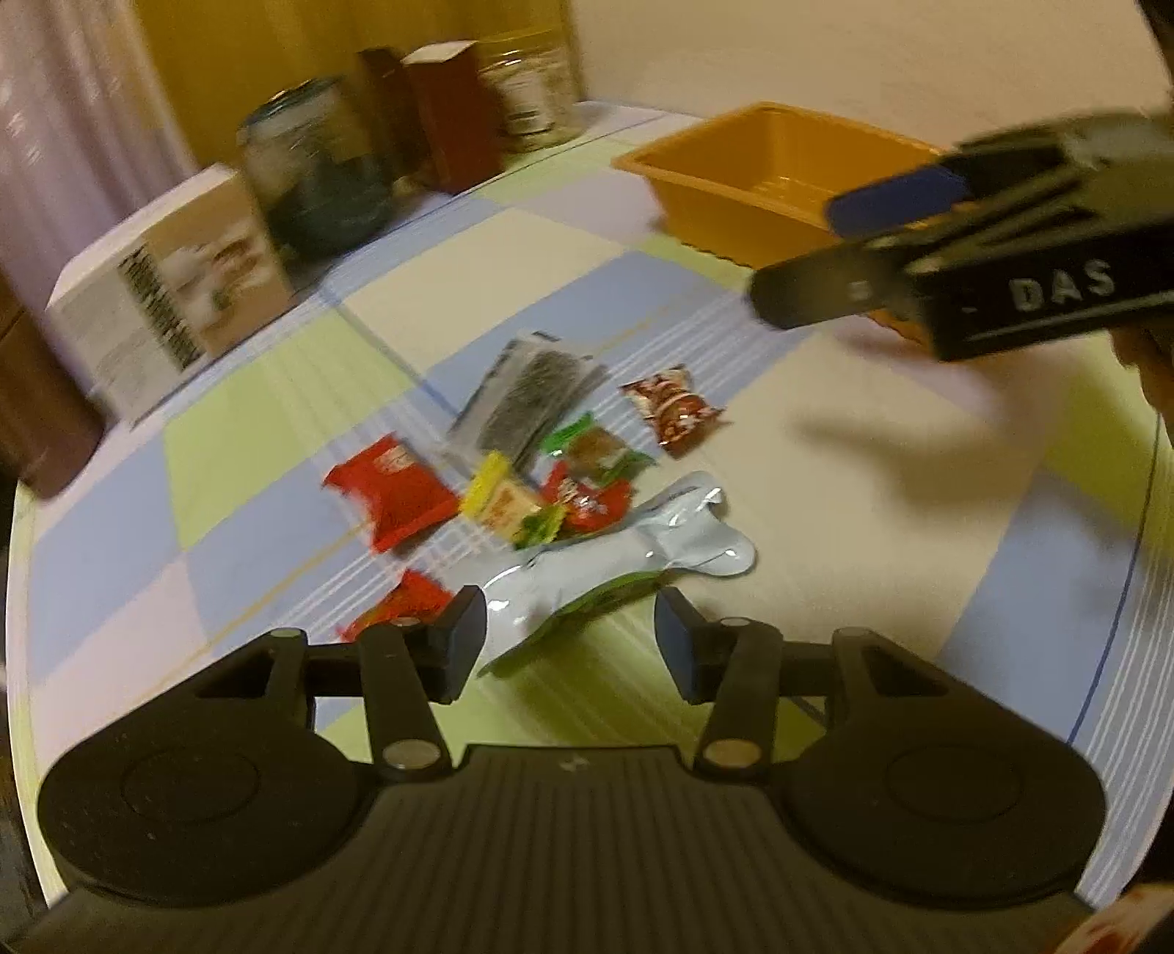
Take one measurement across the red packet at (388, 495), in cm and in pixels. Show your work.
True size ~ 3.7 cm
Edge pixels: (364, 514), (429, 466)
Size in pixels = sqrt((429 - 364)**2 + (514 - 466)**2) = 81 px
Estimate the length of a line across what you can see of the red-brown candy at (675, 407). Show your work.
True size ~ 3.8 cm
Edge pixels: (652, 375), (699, 441)
Size in pixels = sqrt((699 - 652)**2 + (441 - 375)**2) = 81 px
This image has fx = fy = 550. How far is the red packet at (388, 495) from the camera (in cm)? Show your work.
Depth = focal length * true size / size in pixels = 550 * 3.7 / 81 = 25.1 cm
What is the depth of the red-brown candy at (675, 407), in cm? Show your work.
Depth = focal length * true size / size in pixels = 550 * 3.8 / 81 = 25.8 cm
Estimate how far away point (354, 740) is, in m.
0.178
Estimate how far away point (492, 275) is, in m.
0.371
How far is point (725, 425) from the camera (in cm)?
24.7
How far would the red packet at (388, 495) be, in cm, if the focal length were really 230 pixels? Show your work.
Depth = focal length * true size / size in pixels = 230 * 3.7 / 81 = 10.5 cm
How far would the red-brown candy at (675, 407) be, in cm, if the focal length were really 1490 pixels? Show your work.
Depth = focal length * true size / size in pixels = 1490 * 3.8 / 81 = 69.9 cm
